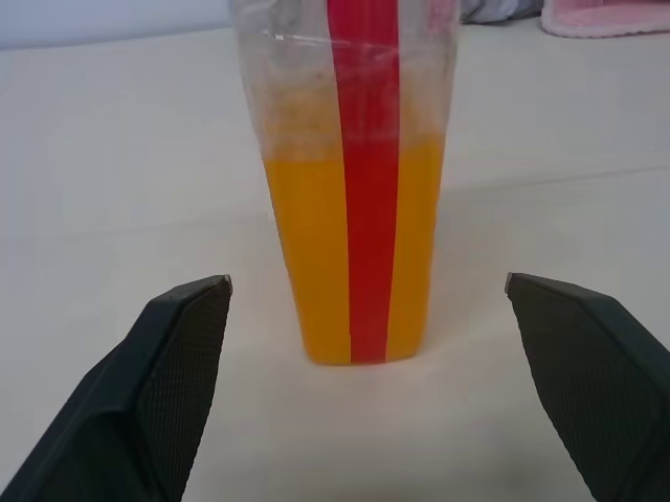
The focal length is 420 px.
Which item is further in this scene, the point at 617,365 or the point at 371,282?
the point at 371,282

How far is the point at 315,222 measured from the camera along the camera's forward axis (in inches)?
4.13

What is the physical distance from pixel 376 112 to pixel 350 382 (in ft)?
0.294

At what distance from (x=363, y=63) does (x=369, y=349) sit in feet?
0.290

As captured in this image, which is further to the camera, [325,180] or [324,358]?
[324,358]

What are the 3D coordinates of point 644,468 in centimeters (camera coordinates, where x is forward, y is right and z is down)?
(6.0, 4.5, 3.1)

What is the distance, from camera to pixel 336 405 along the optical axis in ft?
0.437

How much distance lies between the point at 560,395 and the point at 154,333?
77mm

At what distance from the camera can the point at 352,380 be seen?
14.0 centimetres

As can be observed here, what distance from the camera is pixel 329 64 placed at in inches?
3.32

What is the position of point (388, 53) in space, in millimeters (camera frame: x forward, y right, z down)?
(84, 10, -41)

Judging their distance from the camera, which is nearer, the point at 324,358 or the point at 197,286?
the point at 197,286

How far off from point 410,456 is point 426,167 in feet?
0.262

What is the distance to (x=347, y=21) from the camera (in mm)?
80

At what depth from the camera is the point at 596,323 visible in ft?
0.229

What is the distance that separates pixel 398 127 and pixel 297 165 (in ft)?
0.080

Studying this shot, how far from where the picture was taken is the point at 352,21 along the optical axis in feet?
0.263

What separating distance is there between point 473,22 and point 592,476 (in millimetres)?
468

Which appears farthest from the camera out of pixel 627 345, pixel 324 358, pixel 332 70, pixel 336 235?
pixel 324 358

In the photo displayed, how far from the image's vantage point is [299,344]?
0.491 ft

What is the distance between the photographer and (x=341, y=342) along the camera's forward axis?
13.3 cm

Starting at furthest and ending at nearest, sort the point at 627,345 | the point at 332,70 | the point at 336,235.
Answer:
the point at 336,235
the point at 332,70
the point at 627,345

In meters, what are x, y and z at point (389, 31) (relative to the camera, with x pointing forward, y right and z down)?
(0.082, 0.010, -0.044)
